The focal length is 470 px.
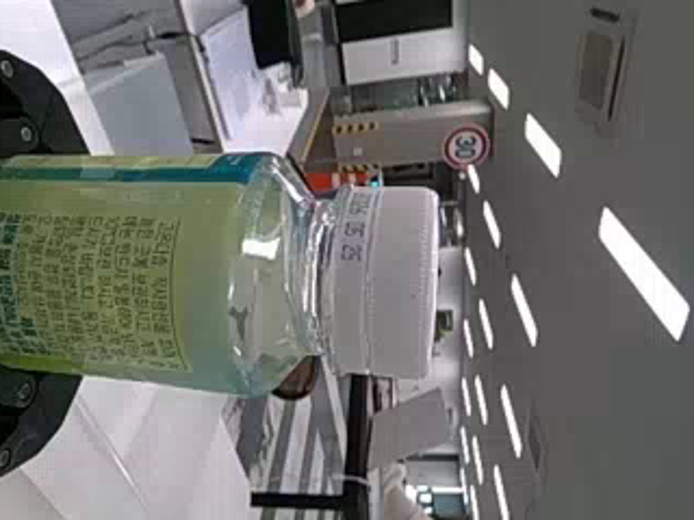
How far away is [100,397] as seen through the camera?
1.350 feet

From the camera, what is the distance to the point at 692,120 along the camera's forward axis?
2812mm

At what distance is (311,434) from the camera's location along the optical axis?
4.593 metres

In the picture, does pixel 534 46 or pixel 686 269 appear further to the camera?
pixel 534 46

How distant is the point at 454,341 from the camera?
421.43 inches

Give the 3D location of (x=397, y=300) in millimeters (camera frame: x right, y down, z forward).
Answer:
(11, 9, 108)

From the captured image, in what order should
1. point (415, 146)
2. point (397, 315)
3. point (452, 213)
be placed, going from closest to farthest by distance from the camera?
point (397, 315) < point (415, 146) < point (452, 213)

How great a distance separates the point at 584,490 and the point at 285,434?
3078mm

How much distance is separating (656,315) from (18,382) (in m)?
3.894

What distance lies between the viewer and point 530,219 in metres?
5.860

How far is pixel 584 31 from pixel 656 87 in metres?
1.090

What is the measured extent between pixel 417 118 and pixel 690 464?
5636 mm

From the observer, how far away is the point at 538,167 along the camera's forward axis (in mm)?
5393

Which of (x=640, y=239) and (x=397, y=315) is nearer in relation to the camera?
(x=397, y=315)

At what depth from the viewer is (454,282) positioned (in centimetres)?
1094.9

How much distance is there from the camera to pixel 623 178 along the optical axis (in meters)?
3.615

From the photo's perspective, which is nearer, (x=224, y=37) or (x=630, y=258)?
(x=224, y=37)

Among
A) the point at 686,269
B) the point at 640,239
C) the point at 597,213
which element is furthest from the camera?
the point at 597,213

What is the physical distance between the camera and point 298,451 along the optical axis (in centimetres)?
410.1

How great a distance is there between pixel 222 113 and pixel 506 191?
6244 mm

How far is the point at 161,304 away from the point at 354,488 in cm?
125.9

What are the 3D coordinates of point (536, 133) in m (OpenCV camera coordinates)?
(2.073, -1.399, 5.340)

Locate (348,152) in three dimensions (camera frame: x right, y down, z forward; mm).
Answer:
(2, -1742, 7643)
